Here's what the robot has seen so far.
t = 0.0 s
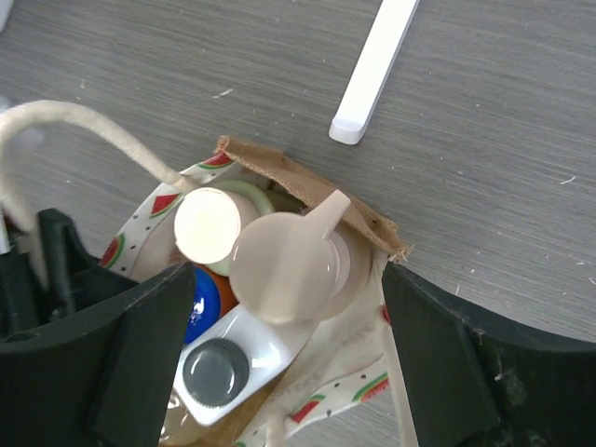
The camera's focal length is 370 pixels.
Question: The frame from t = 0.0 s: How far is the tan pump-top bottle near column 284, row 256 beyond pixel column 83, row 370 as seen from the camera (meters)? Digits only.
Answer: 0.087

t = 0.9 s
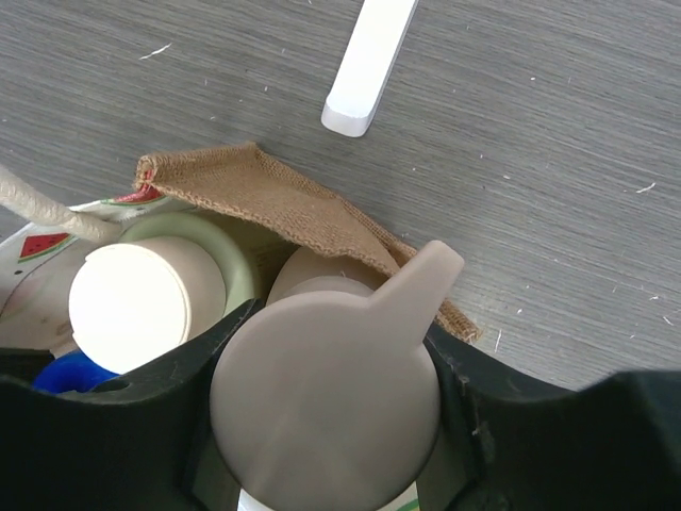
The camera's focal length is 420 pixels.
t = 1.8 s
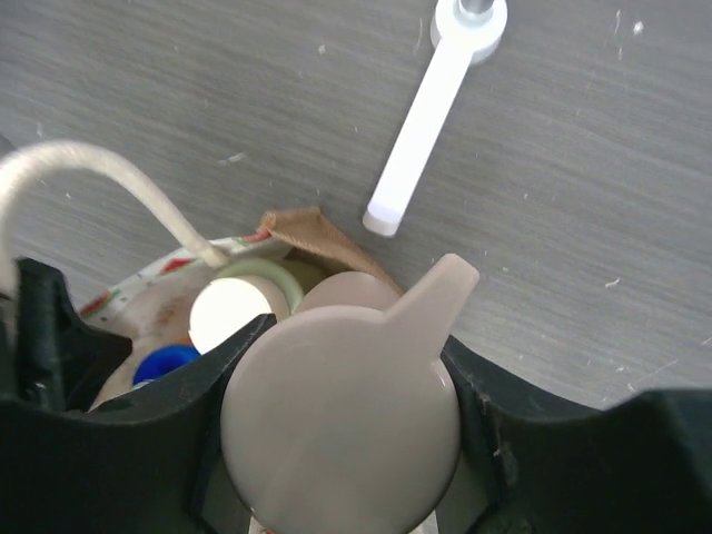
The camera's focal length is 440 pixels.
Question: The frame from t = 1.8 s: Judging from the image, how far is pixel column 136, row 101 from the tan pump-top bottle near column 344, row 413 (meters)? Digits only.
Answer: 0.402

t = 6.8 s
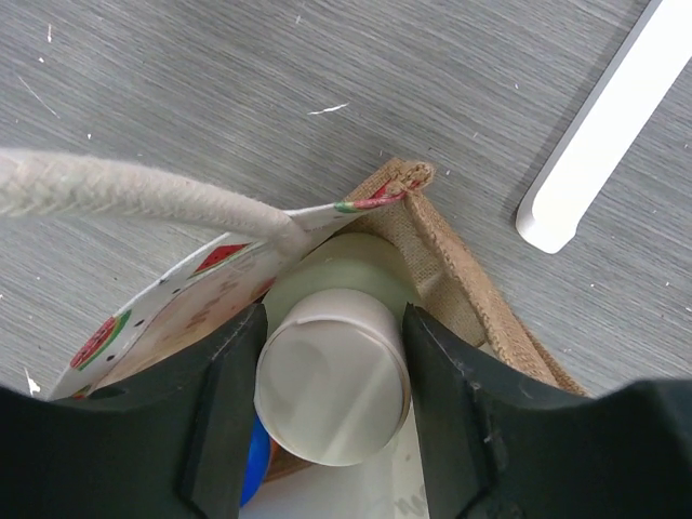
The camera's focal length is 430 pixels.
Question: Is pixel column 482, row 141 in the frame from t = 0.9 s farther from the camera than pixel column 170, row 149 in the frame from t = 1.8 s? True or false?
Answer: False.

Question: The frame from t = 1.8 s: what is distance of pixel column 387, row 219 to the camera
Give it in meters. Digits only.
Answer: 0.351

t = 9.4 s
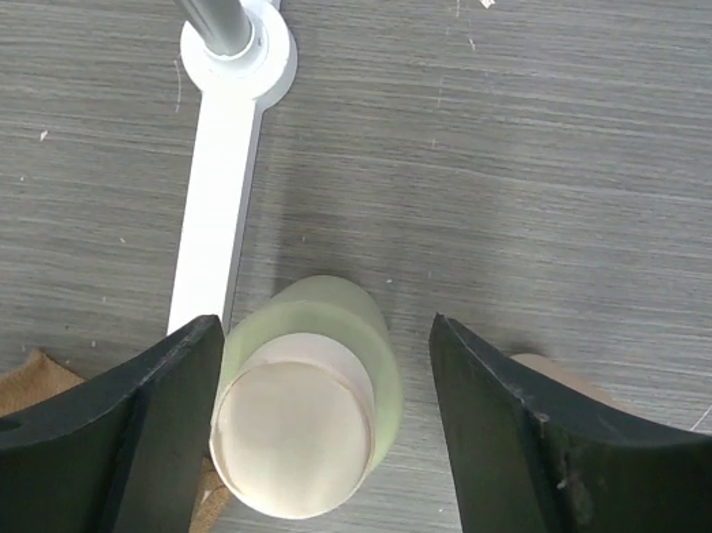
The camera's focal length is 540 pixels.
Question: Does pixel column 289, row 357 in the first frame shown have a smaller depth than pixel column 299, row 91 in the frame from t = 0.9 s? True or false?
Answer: True.

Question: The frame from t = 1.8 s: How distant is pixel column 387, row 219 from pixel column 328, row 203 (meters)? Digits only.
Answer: 0.060

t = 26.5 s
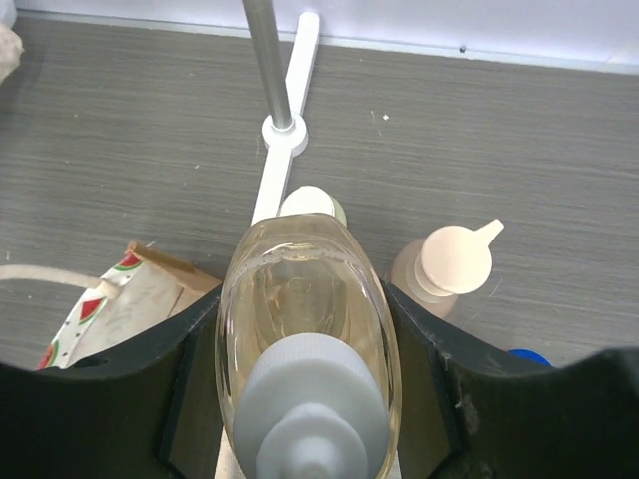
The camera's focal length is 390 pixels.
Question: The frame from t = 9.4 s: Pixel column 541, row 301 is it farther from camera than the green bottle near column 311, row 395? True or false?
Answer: True.

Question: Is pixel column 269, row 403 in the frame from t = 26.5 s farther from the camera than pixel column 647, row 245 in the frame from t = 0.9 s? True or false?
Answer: False.

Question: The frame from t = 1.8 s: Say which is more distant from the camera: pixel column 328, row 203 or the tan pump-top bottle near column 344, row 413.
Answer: pixel column 328, row 203

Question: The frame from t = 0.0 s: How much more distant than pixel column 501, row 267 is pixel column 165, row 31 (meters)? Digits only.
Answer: 0.087

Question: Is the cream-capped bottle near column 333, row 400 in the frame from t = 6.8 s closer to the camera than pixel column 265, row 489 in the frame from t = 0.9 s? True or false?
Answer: False.

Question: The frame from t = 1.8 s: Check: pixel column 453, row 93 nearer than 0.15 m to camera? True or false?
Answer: False.

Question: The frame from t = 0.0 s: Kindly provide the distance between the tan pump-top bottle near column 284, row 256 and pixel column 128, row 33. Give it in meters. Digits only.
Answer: 0.405

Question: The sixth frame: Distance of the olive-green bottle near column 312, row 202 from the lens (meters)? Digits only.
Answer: 0.333

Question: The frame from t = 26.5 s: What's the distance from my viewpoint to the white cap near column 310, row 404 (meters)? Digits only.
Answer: 0.077

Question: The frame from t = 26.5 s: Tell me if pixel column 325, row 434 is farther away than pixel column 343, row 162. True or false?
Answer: False.

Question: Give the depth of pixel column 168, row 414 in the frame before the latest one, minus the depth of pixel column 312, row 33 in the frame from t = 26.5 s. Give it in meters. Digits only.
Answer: -0.431

